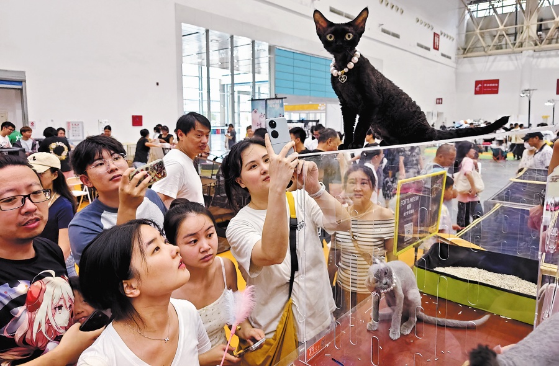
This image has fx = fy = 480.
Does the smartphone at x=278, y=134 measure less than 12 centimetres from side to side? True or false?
True

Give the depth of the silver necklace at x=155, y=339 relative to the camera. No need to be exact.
1.42 metres

